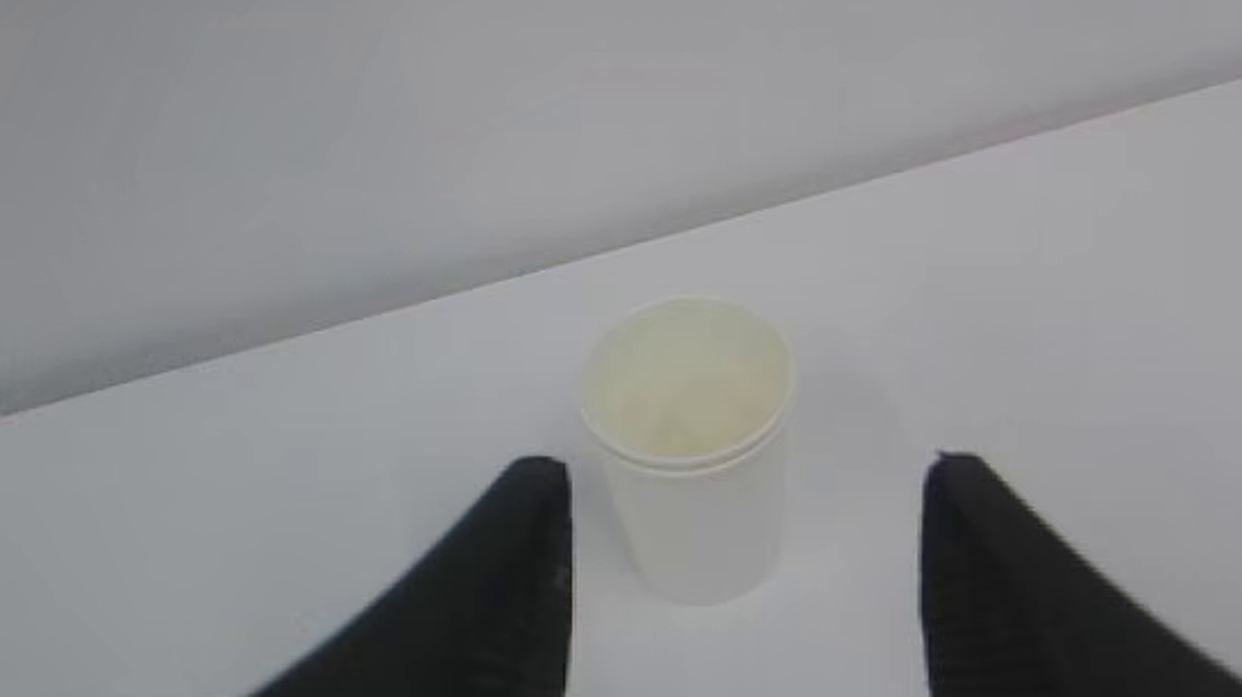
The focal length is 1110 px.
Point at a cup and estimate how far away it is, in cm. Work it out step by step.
Pixel: (689, 384)
Endpoints: (687, 298), (687, 602)
Apparent span = 602 - 298 = 304 px
True span ≈ 10.2 cm
Distance from the camera = focal length * true span / apparent span = 1110 * 10.2 / 304 = 37.2 cm
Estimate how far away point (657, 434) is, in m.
0.37
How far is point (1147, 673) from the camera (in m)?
0.08
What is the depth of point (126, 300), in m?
0.49
